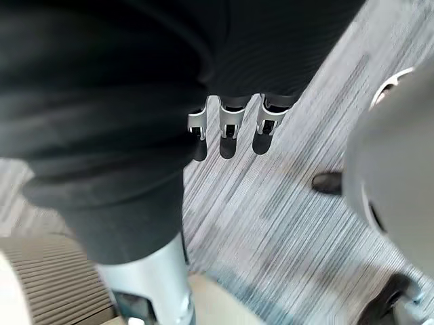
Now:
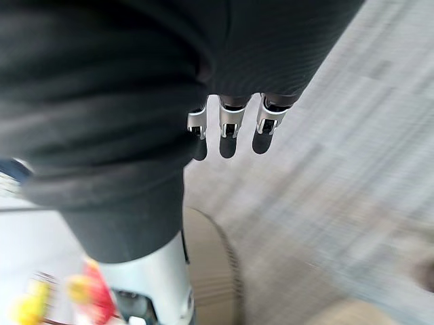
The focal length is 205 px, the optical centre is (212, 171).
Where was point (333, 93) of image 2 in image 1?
hidden
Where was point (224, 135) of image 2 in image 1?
on the gripper
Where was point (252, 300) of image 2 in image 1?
hidden
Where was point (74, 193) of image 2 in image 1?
on the gripper
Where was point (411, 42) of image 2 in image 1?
hidden
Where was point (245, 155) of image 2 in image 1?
hidden
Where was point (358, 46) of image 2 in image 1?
hidden
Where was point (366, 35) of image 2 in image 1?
hidden
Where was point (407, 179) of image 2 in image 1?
[218, 173]
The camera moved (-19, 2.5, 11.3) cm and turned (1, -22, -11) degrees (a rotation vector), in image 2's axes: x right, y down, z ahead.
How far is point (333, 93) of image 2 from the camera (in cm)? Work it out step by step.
In image 1: hidden, so can't triangulate
Depth by eye: about 60.4 cm
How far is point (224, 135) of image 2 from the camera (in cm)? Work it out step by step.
In image 1: it moves with the camera, so can't triangulate
Depth by eye: about 17.6 cm
